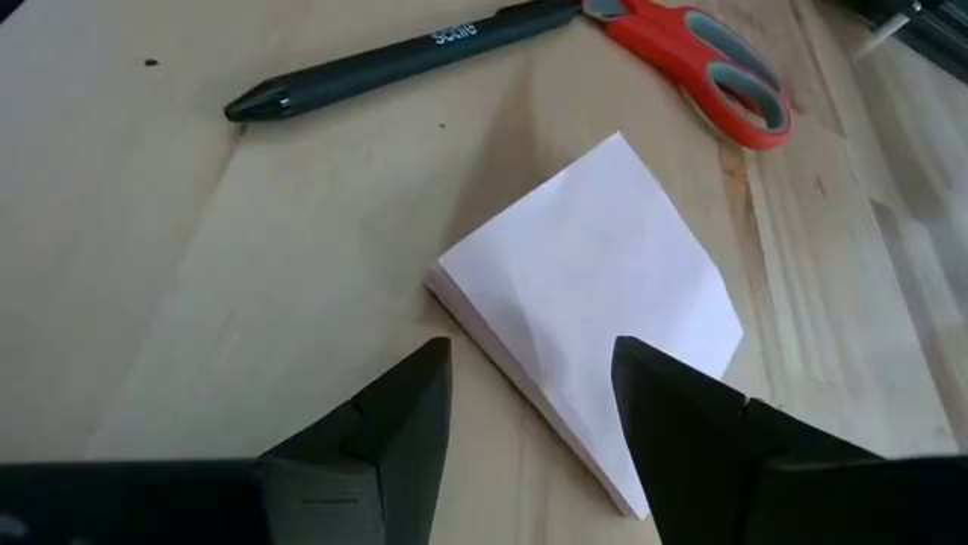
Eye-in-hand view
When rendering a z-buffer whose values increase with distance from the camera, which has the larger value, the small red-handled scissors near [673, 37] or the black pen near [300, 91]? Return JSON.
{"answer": "the small red-handled scissors"}
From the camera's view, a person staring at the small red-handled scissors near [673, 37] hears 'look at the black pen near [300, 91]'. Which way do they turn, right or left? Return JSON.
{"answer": "left"}
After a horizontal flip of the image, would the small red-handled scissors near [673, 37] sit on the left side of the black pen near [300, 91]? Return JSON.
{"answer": "yes"}
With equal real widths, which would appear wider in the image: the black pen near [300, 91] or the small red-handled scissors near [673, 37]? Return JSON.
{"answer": "the black pen"}
